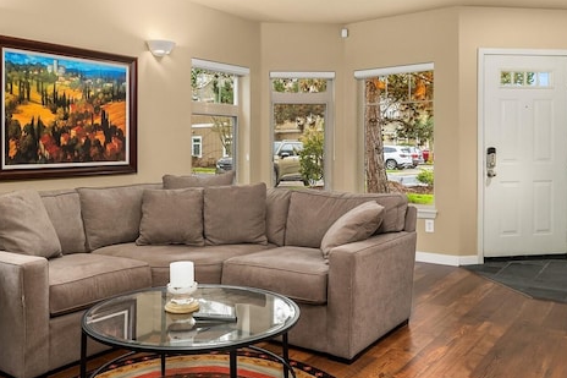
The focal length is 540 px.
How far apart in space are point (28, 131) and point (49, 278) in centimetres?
134

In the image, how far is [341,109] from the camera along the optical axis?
610 centimetres

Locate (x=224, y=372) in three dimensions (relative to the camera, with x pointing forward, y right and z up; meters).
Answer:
(2.73, -0.30, -0.92)

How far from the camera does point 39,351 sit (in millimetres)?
2586

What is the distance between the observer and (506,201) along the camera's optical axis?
5.65 meters

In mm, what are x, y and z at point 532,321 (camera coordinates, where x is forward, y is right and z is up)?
(3707, 1626, -865)

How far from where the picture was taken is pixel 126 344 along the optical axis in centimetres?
189

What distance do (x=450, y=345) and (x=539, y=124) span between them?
3.32 meters

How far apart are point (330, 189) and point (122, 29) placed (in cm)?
289

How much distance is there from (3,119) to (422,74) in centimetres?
406

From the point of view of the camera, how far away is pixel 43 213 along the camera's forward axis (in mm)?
3154

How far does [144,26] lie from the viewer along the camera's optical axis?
14.7 ft

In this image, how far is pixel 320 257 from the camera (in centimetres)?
334

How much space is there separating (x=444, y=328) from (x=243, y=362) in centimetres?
140

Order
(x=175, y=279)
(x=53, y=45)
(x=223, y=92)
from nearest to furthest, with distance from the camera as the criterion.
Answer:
(x=175, y=279) < (x=53, y=45) < (x=223, y=92)

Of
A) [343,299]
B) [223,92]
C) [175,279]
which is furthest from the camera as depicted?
[223,92]

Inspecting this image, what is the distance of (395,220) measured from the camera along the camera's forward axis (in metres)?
3.55

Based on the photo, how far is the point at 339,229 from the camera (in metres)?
3.23

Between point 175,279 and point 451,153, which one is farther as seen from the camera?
point 451,153

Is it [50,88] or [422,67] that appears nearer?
[50,88]

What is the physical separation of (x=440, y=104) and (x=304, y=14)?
1.64 meters

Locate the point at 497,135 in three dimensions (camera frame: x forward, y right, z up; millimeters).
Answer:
(5597, 2143, 541)

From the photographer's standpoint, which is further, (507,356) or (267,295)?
(507,356)
